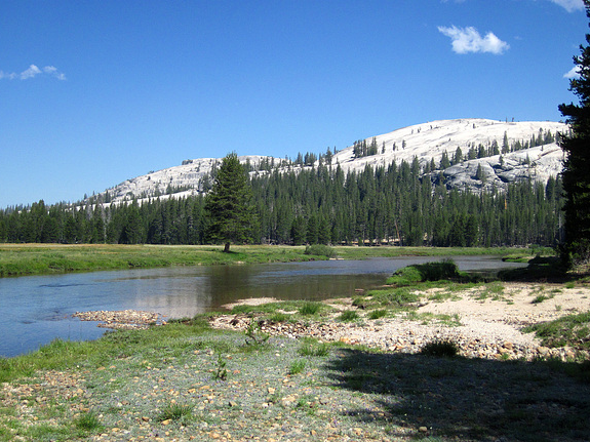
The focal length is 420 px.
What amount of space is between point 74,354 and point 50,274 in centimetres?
3680

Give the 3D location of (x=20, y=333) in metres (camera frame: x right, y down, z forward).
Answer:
(-12.19, 5.01, 18.48)

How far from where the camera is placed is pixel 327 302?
27.6m

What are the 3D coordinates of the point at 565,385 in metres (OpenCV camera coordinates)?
(6.18, 3.75, 9.45)

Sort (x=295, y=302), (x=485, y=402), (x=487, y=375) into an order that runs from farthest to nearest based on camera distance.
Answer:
(x=295, y=302) → (x=487, y=375) → (x=485, y=402)

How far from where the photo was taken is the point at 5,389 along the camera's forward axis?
9.89 metres

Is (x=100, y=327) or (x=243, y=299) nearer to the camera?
(x=100, y=327)

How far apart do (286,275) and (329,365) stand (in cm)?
3552

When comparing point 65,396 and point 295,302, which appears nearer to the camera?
point 65,396

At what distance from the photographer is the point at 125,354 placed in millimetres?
13504

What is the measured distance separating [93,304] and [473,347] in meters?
23.4

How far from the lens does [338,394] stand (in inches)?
368

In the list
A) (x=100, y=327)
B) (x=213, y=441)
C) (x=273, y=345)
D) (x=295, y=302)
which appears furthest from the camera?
(x=295, y=302)

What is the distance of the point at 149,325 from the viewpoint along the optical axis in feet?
67.4

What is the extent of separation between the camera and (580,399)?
331 inches

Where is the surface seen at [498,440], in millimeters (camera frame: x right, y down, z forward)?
(3295, 3562, 6724)

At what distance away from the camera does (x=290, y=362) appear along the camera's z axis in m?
12.0

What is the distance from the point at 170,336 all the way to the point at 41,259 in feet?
135

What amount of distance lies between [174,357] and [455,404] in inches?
324

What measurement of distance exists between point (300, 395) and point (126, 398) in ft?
12.8

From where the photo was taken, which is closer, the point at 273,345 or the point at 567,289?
the point at 273,345

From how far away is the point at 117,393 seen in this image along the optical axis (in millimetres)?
9671

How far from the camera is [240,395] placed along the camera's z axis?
9.44 m
